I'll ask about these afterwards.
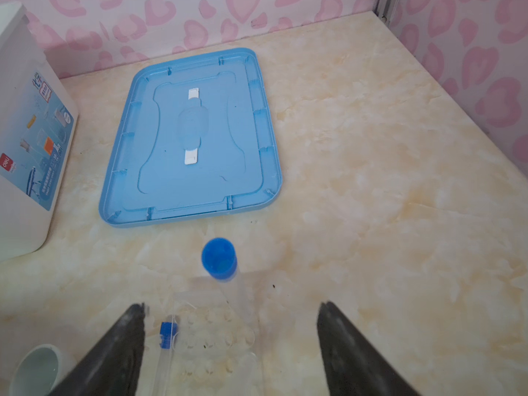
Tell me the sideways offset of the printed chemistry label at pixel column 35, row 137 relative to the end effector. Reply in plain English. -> The lateral shift required before the jaws line up with the printed chemistry label at pixel column 35, row 137 is 26.2 centimetres to the left.
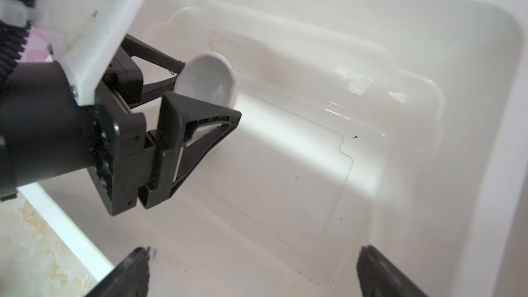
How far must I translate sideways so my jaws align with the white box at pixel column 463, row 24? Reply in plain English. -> The left/right displacement of the white box at pixel column 463, row 24 relative to the tool tip is 12.6 centimetres to the right.
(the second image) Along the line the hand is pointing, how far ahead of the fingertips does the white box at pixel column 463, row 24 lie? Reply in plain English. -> Ignoring sideways offset, the white box at pixel column 463, row 24 is ahead of the fingertips along the tool axis by 8.5 centimetres.
